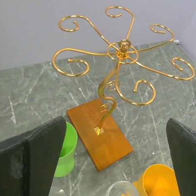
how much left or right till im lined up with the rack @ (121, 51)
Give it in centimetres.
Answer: Right by 0.3 centimeters.
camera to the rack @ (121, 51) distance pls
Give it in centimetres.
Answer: Approximately 30.5 centimeters.
